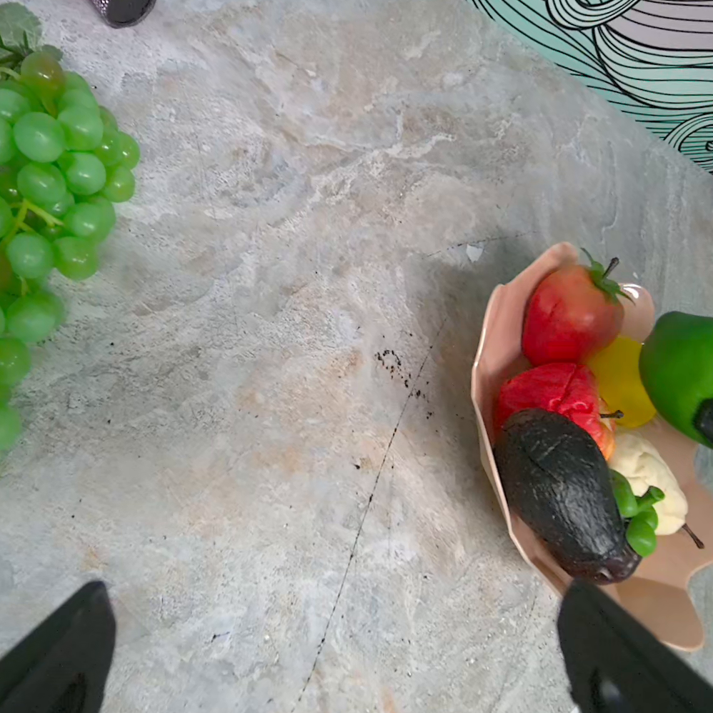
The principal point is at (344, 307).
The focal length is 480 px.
Question: Output the position of the avocado relative to the camera: x, y, z in inches, axes x forward, y right, z down.
Answer: (10.1, 4.5, 2.7)

